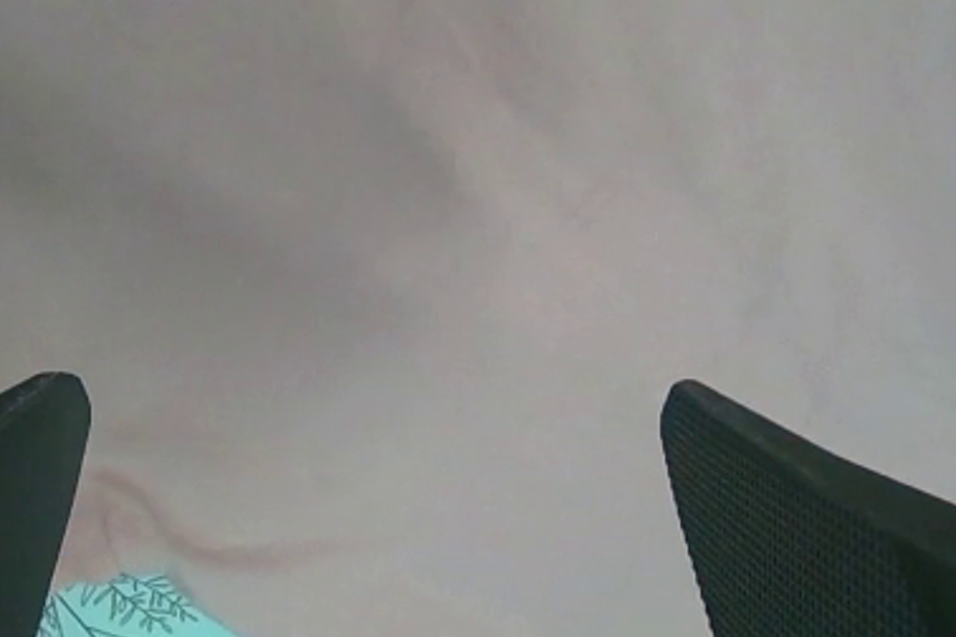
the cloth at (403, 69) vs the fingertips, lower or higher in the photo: higher
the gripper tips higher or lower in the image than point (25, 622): higher
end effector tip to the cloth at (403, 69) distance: 0.066 m
